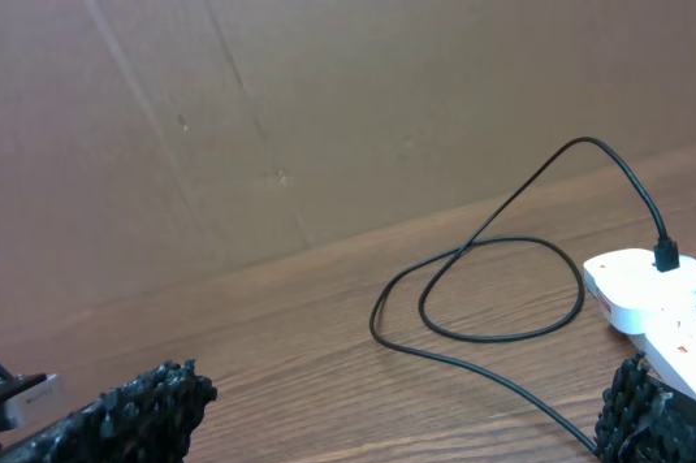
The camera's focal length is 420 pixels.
- Which way must the connector move to be centred horizontally in the photo, right or left?
A. left
B. right
- A
- If the gripper moves 400 millimeters forward, will its fingertips undershoot the connector?
A. Yes
B. No
- B
